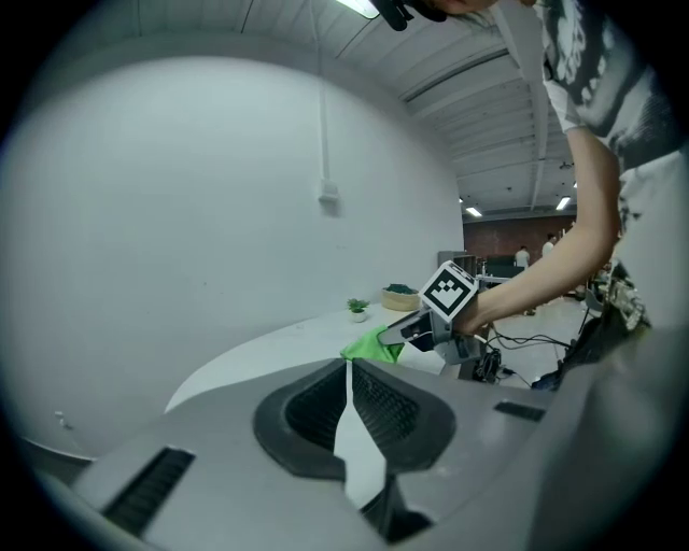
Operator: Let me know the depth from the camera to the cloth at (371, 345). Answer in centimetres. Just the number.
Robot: 31
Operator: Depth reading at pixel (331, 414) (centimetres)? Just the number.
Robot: 8
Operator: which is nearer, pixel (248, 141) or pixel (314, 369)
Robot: pixel (314, 369)
